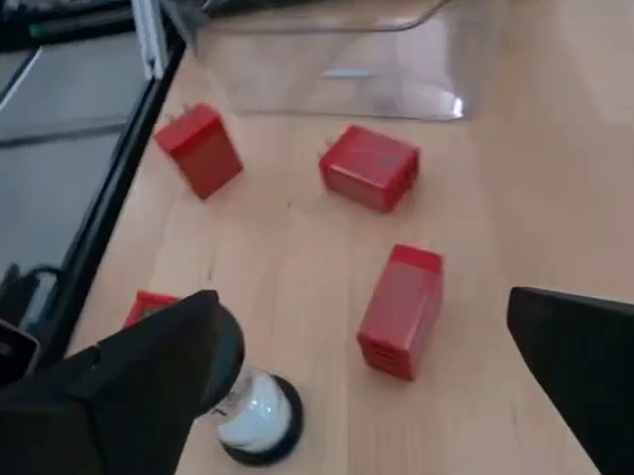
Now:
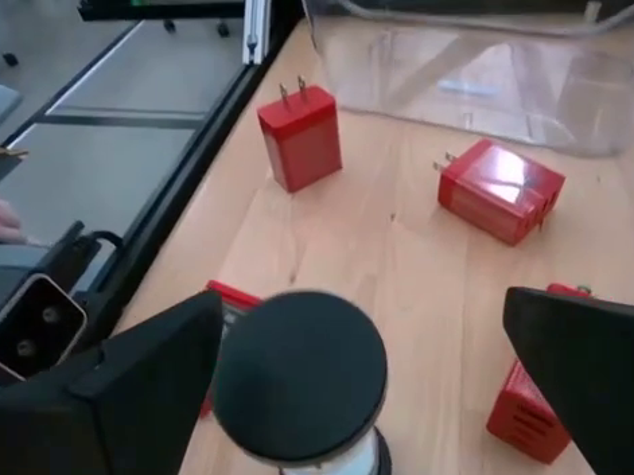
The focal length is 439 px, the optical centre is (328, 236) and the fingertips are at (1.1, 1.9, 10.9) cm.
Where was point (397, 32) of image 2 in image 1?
[267, 42]
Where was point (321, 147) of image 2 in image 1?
[218, 156]
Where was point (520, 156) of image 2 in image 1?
[382, 135]
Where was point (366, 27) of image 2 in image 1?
[239, 41]
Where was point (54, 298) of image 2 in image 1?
[5, 335]
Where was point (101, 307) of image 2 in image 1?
[52, 331]
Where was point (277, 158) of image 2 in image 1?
[182, 173]
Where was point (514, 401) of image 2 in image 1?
[368, 341]
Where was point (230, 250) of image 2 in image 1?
[156, 262]
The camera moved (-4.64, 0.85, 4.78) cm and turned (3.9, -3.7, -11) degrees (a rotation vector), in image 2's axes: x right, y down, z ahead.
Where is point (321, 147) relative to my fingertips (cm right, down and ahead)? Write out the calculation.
Match in image 1: (218, 156)
Lens distortion: small
Corrected for the turn = (218, 156) rotated by (-3.9, 3.7, 11) degrees = (263, 171)
Shift in x = 263 - 321 = -58 px
Pixels from centre = 263 - 328 = -65 px
Depth = (focal length · move right - pixels from centre · move ahead) / shift = (439 · (-4.64) - (-65) · 4.78) / (-58) = (-2036.96 - (-310.7)) / (-58) = -1726.26 / (-58) = 29.8 cm
Right of the camera = (x - centre x) · depth / focal length = (321 - 328) · 29.8 / 439 = -0.5 cm
Down from the camera = (y - centre y) · depth / focal length = (147 - 236) · 29.8 / 439 = -6.0 cm
Offset = (right, down, depth) - fingertips = (-0.5, -6.0, 29.8) - (1.1, 1.9, 10.9) = (-1.6, -7.9, 18.9) cm
If I closed now, would that point be between the fingertips? no
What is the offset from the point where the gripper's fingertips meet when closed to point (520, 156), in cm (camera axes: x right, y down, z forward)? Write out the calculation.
Match in image 1: (382, 135)
Lens distortion: small
Corrected for the turn = (382, 135) rotated by (-3.9, 3.7, 11) degrees = (426, 180)
Shift in x = 426 - 520 = -94 px
Pixels from centre = 426 - 328 = 98 px
Depth = (focal length · move right - pixels from centre · move ahead) / shift = (439 · (-4.64) - 98 · 4.78) / (-94) = (-2036.96 - 468.44) / (-94) = -2505.4 / (-94) = 26.7 cm
Right of the camera = (x - centre x) · depth / focal length = (520 - 328) · 26.7 / 439 = 11.7 cm
Down from the camera = (y - centre y) · depth / focal length = (156 - 236) · 26.7 / 439 = -4.9 cm
Offset = (right, down, depth) - fingertips = (11.7, -4.9, 26.7) - (1.1, 1.9, 10.9) = (10.6, -6.8, 15.8) cm
If I closed now, would that point be between the fingertips? no
